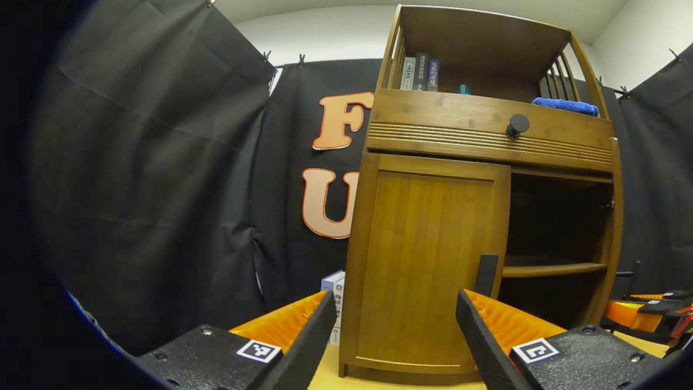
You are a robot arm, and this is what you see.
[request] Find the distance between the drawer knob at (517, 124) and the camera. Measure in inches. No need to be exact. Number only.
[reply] 13
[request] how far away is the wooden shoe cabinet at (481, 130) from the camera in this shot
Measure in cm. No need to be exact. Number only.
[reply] 39
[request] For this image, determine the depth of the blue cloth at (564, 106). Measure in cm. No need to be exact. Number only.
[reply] 36
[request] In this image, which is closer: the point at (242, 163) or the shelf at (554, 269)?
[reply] shelf at (554, 269)
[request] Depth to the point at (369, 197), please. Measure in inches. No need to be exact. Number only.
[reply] 17
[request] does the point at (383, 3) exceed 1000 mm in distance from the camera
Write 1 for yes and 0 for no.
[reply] 1
